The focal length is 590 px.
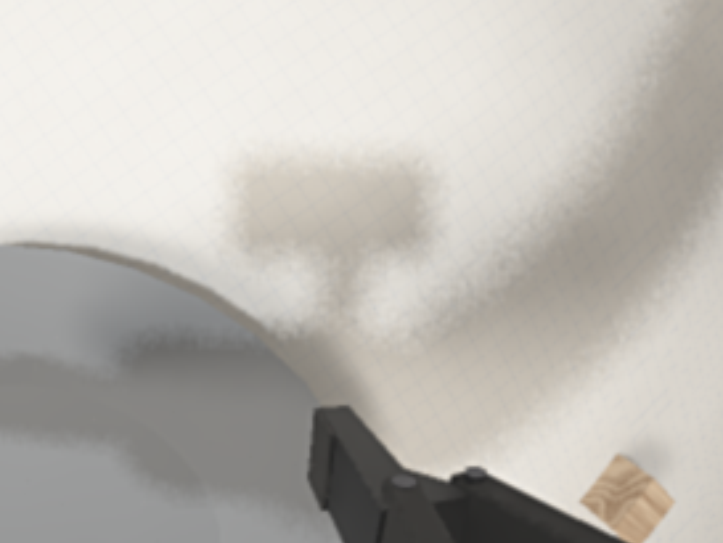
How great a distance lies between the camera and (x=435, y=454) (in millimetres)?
234

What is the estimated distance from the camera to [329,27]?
0.192m

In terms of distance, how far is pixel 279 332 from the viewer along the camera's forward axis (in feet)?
0.671

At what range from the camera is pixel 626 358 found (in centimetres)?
25.8

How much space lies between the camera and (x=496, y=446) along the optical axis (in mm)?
243

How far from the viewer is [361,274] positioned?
210 millimetres

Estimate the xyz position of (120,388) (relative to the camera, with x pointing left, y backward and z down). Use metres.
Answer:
(0.079, -0.184, 0.041)

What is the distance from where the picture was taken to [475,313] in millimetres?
227

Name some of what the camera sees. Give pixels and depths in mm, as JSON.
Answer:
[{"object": "cube", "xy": [628, 501], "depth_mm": 243}, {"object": "plate", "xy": [75, 472], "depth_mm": 187}]

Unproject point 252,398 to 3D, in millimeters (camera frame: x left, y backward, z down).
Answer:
(34, -189, 42)

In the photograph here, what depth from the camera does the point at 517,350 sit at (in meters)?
0.237
